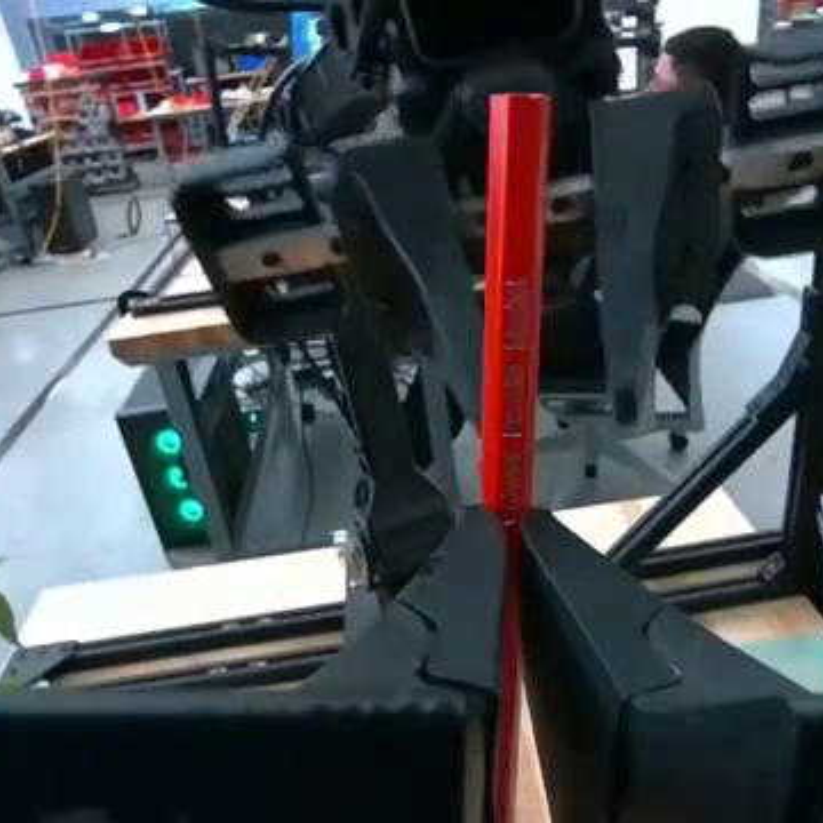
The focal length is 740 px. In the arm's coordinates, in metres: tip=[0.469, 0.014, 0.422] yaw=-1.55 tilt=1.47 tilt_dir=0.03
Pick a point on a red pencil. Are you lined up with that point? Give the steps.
Red pencil: at (513, 298)
Going straight down, the gripper lands at: (521, 546)
Gap right in the image ≈ 0.003 m
Gap up in the image ≈ 0.004 m
Image right, in the arm's axes = (cos(yaw), sin(yaw)) = (cos(-1.55), sin(-1.55)) = (0.021, -1.000)
Image up, in the arm's axes = (-sin(yaw), cos(yaw)) = (1.000, 0.021)
Move = gap right × image right + gap up × image up = 0.003 × (0.021, -1.000) + 0.004 × (1.000, 0.021) = (0.004, -0.003) m
New position = tip + move = (0.469, 0.014) + (0.004, -0.003) = (0.473, 0.011) m
Distance to move = √(0.004² + (-0.003)²) = 0.005 m
Lined up (within 0.02 m)? 0.005 < 0.02, so yes
